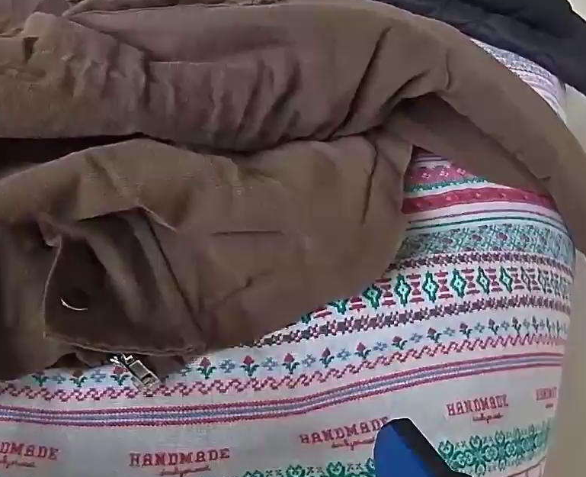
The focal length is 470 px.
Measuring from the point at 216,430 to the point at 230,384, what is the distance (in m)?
0.02

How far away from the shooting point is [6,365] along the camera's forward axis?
0.17 m

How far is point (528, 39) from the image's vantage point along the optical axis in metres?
0.52

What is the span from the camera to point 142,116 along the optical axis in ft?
0.64

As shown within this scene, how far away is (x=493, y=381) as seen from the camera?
212 mm

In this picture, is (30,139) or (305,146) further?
(305,146)

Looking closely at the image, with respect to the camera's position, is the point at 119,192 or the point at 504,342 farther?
the point at 504,342

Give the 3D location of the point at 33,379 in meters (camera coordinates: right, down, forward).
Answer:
(-0.113, 0.062, 0.177)

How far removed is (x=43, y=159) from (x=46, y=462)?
0.13 meters

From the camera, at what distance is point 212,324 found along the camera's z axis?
0.21 metres

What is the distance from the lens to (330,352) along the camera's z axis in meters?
0.21

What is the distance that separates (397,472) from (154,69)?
190mm

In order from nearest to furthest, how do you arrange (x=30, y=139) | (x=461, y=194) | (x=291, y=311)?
(x=30, y=139), (x=291, y=311), (x=461, y=194)

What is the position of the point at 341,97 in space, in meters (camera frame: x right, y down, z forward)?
(0.028, -0.074, 0.241)

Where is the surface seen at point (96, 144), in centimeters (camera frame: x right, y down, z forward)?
(-8.6, -4.4, 19.5)

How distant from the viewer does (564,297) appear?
0.886ft

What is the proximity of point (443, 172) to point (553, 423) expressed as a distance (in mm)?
170

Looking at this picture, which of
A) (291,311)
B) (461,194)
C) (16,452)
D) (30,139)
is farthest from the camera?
(461,194)

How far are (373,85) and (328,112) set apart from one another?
0.098ft

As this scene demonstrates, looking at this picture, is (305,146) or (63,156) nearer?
(63,156)

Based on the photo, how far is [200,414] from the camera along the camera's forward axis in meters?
0.18

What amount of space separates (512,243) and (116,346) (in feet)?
0.77

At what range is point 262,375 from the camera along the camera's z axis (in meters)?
0.20
